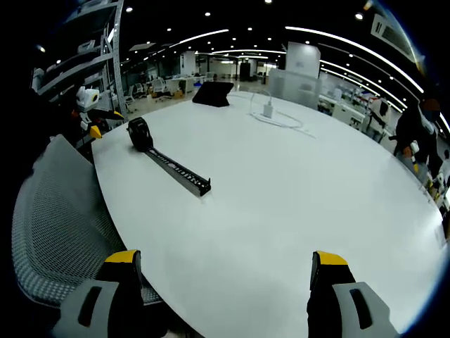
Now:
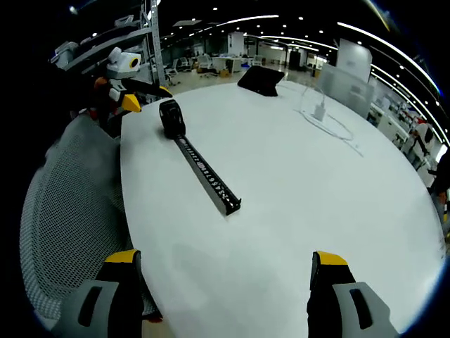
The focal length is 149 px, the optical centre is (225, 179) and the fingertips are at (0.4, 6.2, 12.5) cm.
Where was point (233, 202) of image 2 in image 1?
[203, 183]
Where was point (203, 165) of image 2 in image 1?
[173, 164]
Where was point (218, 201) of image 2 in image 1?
[192, 187]
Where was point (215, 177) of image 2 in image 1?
[185, 171]
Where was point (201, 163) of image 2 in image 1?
[171, 164]
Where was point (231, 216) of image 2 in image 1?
[205, 197]
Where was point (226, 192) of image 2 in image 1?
[197, 178]
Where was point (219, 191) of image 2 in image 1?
[191, 179]
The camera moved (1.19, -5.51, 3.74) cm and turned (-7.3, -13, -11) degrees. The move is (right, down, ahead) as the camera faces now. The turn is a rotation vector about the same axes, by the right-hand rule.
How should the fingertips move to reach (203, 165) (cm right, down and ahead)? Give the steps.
In image 1: (173, 164)
Lens distortion: small
With the camera's turn undone = (173, 164) rotated by (7.3, 13, 11) degrees = (213, 139)
Parallax in y = 139 − 165 = -26 px
Pixels from centre = 139 − 179 = -40 px
Depth = (focal length × move down − pixels from centre × move ahead) ÷ parallax = (149 × (-5.51) − (-40) × 3.74) ÷ (-26) = (-820.99 − (-149.6)) ÷ (-26) = -671.39 ÷ (-26) = 25.8 cm
Right of the camera = (x − centre x) × depth ÷ focal length = (203 − 225) × 25.8 ÷ 149 = -3.8 cm
Down from the camera = (y − centre y) × depth ÷ focal length = (165 − 179) × 25.8 ÷ 149 = -2.4 cm
From the fingertips = (right, down, depth) − fingertips = (-3.8, -2.4, 25.8) − (0.4, 6.2, 12.5) = (-4.2, -8.6, 13.3) cm
Between the fingers? no
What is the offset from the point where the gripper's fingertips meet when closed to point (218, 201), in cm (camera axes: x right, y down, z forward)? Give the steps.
In image 1: (192, 187)
Lens distortion: small
With the camera's turn undone = (192, 187) rotated by (7.3, 13, 11) degrees = (227, 165)
Parallax in y = 165 − 201 = -36 px
Pixels from centre = 165 − 179 = -14 px
Depth = (focal length × move down − pixels from centre × move ahead) ÷ parallax = (149 × (-5.51) − (-14) × 3.74) ÷ (-36) = (-820.99 − (-52.36)) ÷ (-36) = -768.63 ÷ (-36) = 21.4 cm
Right of the camera = (x − centre x) × depth ÷ focal length = (218 − 225) × 21.4 ÷ 149 = -1.0 cm
Down from the camera = (y − centre y) × depth ÷ focal length = (201 − 179) × 21.4 ÷ 149 = 3.2 cm
From the fingertips = (right, down, depth) − fingertips = (-1.0, 3.2, 21.4) − (0.4, 6.2, 12.5) = (-1.4, -3.0, 8.9) cm
Between the fingers? no
